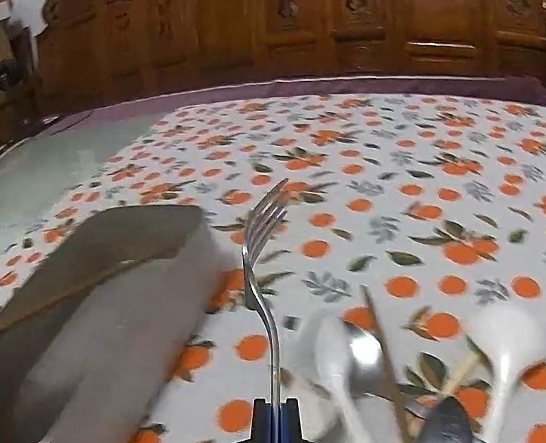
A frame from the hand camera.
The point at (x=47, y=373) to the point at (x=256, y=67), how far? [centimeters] approx. 128.3 centimeters
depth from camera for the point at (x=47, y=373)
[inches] approx. 10.2 inches
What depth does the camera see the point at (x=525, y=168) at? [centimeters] approx. 38.5 centimeters
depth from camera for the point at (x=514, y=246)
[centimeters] approx. 28.4 centimeters
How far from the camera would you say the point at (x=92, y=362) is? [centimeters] approx. 26.1 centimeters
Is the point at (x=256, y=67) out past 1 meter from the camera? yes
